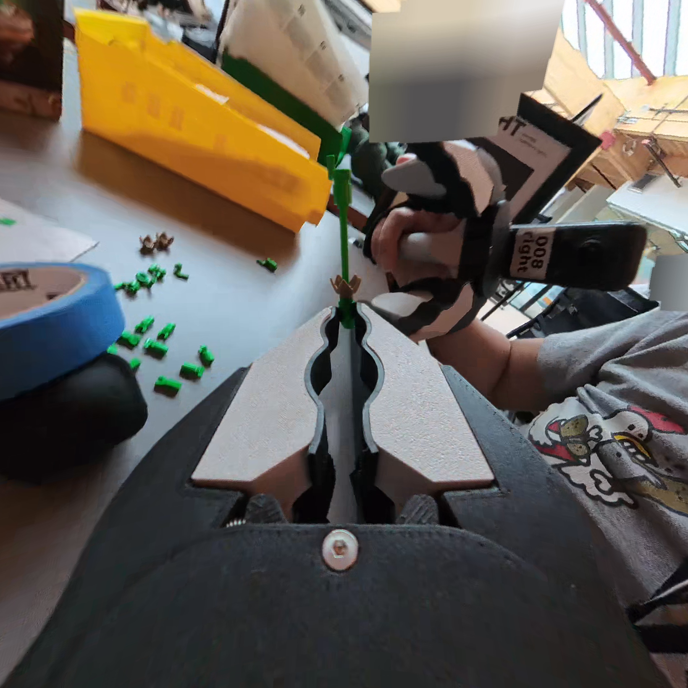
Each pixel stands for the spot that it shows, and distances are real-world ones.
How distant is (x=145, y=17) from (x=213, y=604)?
4.606 feet

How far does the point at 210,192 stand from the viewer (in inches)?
15.93

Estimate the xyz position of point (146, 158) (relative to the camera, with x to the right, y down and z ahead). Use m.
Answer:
(-0.237, -0.223, 0.369)

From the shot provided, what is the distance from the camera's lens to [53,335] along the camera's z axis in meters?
0.116

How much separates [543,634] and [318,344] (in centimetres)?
8.3

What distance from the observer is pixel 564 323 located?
1619 millimetres

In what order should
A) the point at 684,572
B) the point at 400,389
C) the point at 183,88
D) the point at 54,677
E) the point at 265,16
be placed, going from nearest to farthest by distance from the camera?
the point at 54,677, the point at 400,389, the point at 684,572, the point at 183,88, the point at 265,16

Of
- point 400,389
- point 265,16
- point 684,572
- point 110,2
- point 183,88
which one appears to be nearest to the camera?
point 400,389

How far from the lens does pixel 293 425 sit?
0.254 ft

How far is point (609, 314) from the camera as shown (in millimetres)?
1394

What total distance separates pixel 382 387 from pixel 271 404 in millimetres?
31

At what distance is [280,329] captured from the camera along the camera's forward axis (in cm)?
29.2

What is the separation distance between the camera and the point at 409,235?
0.245m

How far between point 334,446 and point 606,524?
21.2cm

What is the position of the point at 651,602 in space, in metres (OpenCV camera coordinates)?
(0.193, 0.162, 0.194)

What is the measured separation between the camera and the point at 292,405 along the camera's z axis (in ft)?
0.271

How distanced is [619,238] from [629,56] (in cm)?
749.9

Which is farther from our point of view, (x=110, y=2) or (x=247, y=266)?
(x=110, y=2)

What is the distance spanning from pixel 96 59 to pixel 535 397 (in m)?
0.583

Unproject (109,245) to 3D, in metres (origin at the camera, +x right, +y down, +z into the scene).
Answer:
(-0.188, -0.079, 0.247)

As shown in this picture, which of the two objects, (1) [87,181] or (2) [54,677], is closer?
(2) [54,677]

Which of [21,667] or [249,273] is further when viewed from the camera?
[249,273]

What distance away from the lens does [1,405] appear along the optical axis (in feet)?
0.378
